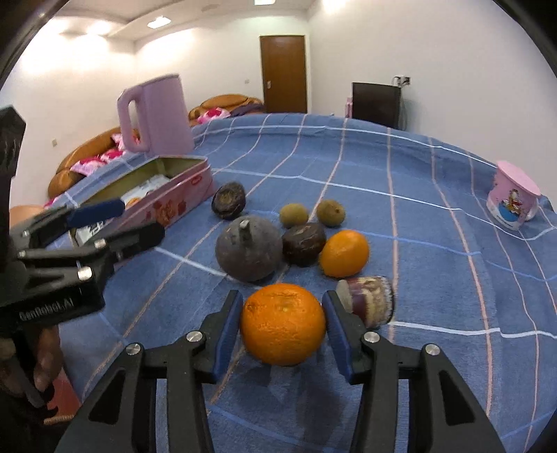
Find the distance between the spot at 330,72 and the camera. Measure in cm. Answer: 240.0cm.
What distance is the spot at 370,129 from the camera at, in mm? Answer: 346mm.
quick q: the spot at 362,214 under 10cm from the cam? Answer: No.
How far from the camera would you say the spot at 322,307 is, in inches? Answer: 4.3in.
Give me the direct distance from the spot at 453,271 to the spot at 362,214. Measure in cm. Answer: 11.7cm.
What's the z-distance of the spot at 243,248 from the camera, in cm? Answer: 13.8cm.
